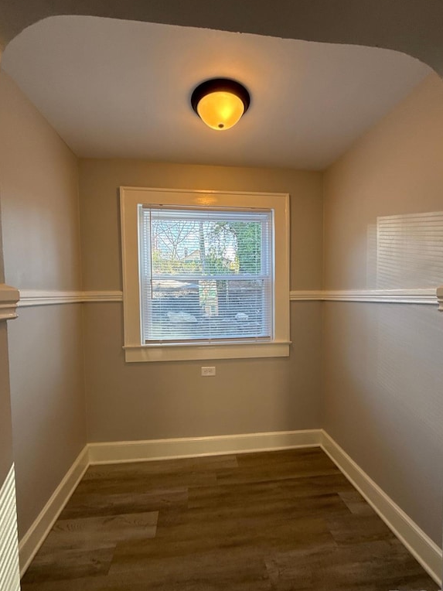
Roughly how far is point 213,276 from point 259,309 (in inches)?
19.1

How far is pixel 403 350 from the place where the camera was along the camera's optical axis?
1482 millimetres

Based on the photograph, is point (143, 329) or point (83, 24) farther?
point (143, 329)

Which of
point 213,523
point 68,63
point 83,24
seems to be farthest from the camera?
point 213,523

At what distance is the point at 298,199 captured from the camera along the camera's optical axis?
2333mm

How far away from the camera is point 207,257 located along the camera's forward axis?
7.47ft

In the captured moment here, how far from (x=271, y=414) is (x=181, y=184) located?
2053 millimetres

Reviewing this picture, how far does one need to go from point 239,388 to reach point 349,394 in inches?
33.5

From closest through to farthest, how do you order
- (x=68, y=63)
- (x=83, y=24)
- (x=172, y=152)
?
1. (x=83, y=24)
2. (x=68, y=63)
3. (x=172, y=152)

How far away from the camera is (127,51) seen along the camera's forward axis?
1.20 metres

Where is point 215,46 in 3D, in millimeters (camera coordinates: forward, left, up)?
(1173, 26, 1029)

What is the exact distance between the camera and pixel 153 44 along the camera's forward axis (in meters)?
1.16

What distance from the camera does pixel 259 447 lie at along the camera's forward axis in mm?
2288

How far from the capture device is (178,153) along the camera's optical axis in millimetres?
2060

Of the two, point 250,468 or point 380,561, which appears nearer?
point 380,561

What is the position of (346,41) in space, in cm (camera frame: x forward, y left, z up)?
(80, -35, 71)

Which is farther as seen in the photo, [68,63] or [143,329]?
[143,329]

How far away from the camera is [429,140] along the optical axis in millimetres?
1356

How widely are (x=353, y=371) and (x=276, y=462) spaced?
96cm

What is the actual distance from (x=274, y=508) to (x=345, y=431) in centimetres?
77

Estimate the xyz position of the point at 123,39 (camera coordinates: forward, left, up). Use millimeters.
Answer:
(1140, 395, 1024)

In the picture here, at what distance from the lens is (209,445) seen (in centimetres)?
223

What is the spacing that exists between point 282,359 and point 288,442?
2.38ft
